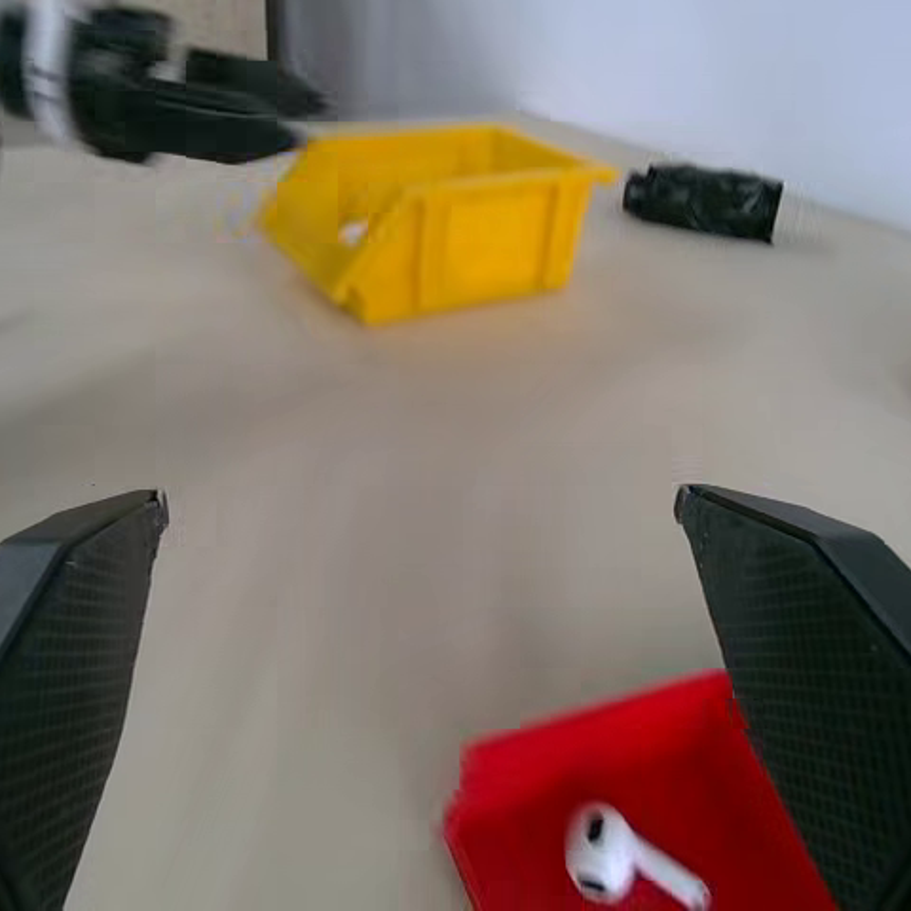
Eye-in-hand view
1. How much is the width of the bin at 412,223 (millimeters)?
192 mm.
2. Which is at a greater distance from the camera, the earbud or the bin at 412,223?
The bin.
